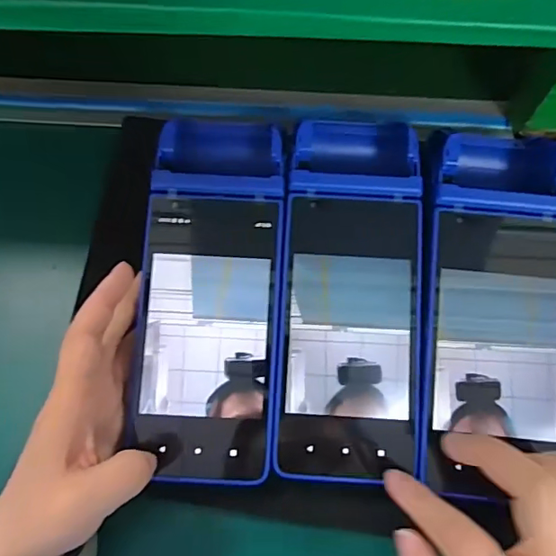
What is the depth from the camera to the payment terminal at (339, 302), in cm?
31.1
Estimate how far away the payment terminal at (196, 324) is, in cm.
31.3
